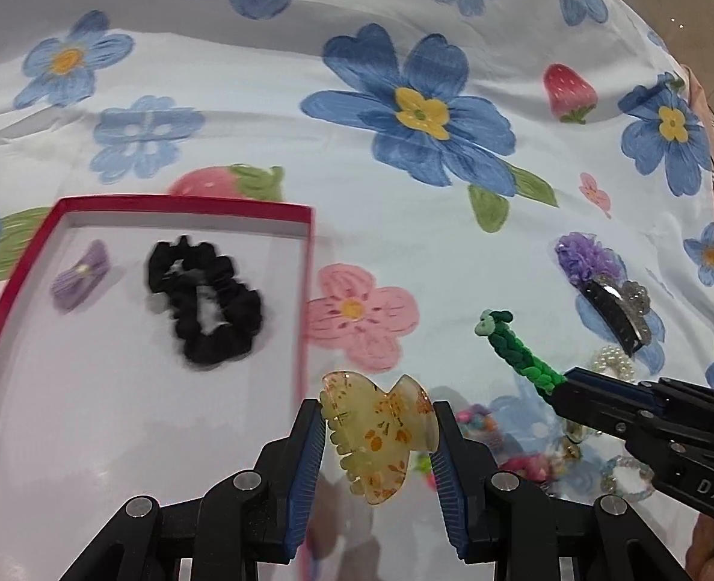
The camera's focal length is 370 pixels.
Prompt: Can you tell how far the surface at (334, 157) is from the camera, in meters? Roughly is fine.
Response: Approx. 0.32 meters

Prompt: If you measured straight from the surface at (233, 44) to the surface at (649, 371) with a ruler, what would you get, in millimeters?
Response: Approx. 562 millimeters

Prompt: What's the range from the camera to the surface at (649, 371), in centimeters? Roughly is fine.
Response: Approx. 29 centimeters

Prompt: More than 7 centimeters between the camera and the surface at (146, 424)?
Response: Yes

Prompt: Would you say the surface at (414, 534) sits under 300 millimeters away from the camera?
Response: Yes

